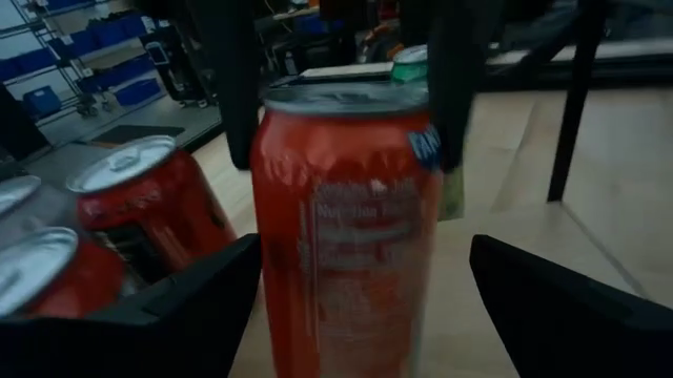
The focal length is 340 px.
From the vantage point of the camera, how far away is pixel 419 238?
0.106 metres

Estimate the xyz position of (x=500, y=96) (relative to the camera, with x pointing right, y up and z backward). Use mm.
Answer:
(248, 148, -521)

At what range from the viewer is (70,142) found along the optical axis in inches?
157.93

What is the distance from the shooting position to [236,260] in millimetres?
84

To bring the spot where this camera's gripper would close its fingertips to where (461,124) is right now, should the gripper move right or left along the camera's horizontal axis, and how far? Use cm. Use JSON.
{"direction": "right", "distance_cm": 3.1}

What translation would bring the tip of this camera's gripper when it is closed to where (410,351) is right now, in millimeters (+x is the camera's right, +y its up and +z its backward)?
(16, -40, -15)

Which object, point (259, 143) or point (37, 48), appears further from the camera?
point (37, 48)

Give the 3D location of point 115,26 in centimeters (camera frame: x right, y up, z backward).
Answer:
(-278.9, 206.5, -419.8)

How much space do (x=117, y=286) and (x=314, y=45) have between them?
3049 mm

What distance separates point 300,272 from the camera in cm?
10.4

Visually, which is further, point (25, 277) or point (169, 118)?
point (169, 118)

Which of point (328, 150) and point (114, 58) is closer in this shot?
point (328, 150)

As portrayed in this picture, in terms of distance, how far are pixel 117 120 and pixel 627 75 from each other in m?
5.124

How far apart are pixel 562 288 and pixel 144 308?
0.082 metres

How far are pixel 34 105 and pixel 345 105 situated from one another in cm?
525.9

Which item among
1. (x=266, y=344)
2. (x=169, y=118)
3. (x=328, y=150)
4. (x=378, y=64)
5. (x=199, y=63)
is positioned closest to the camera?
(x=328, y=150)

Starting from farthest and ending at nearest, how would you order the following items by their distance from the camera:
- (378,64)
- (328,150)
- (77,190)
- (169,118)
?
(169,118) > (378,64) > (77,190) > (328,150)

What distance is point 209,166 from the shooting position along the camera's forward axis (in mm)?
564

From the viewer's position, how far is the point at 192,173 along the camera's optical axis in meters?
0.182

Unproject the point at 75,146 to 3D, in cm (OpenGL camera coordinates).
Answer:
(-300.6, 52.1, -383.9)

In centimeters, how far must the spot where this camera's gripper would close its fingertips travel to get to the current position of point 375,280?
1.0

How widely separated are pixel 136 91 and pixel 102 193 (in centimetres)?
523.0

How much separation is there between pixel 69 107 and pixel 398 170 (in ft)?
17.502

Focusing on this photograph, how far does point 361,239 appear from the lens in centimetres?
9.7

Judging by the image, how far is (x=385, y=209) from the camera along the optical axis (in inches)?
3.74

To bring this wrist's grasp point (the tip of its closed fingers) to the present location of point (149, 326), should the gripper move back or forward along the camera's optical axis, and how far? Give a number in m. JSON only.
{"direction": "back", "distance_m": 0.055}

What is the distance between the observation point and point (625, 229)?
271 mm
